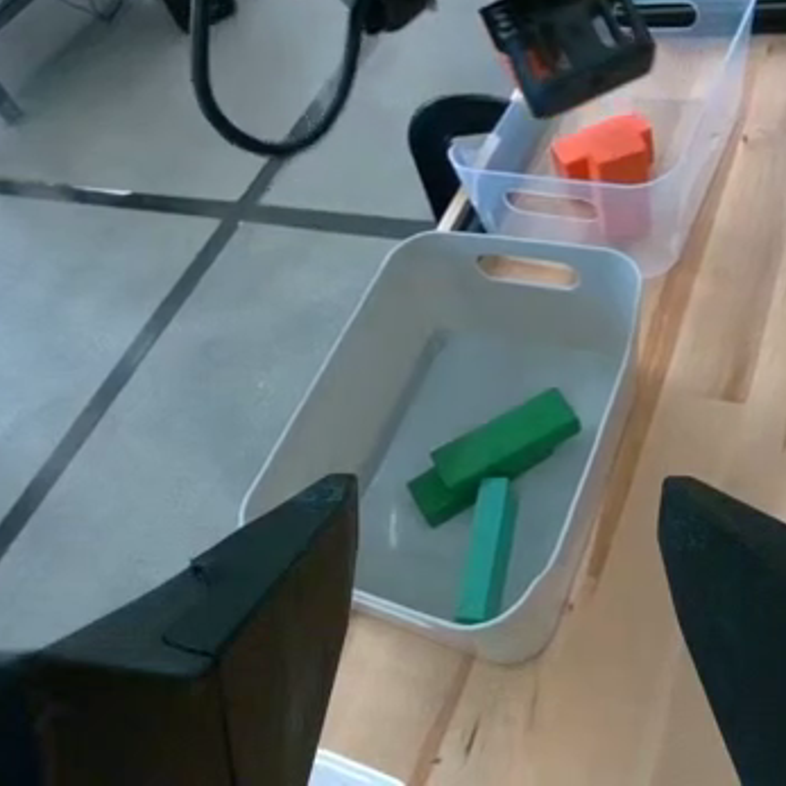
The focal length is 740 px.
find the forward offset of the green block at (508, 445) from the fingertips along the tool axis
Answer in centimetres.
24 centimetres.

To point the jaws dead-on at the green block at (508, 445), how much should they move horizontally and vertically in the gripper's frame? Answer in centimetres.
Right 2 centimetres, then down 10 centimetres.

